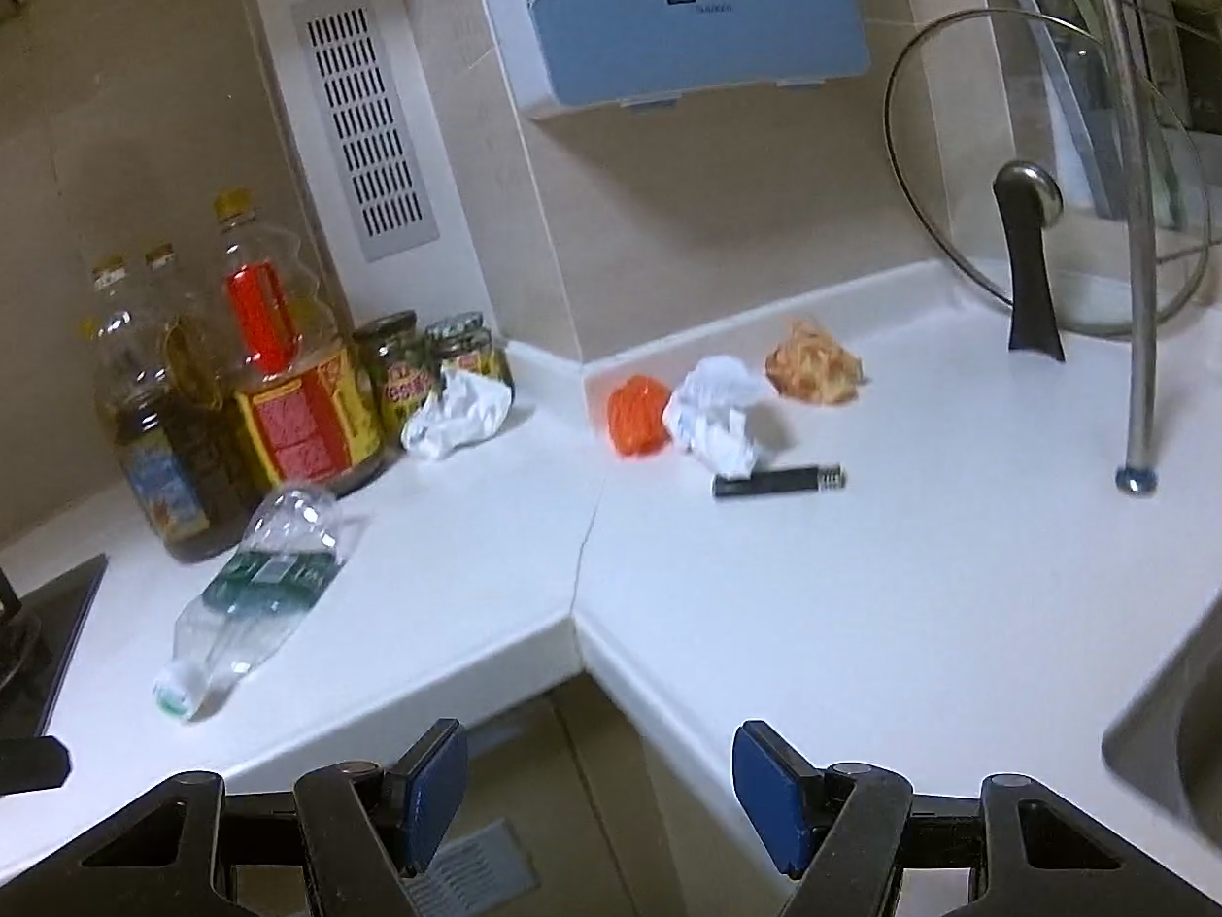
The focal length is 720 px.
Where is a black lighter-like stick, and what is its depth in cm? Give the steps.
Location: (781, 481)
Edge pixels: (712, 487), (845, 476)
Apparent size = sqrt((845 - 712)^2 + (487 - 476)^2) = 133 px
Real size ≈ 8.6 cm
Depth = focal length * real size / apparent size = 720 * 8.6 / 133 = 46.6 cm
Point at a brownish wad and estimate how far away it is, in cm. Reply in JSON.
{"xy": [815, 361], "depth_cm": 52.0}
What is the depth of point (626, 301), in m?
0.571
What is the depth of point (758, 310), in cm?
61.6
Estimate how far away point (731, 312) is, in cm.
61.1
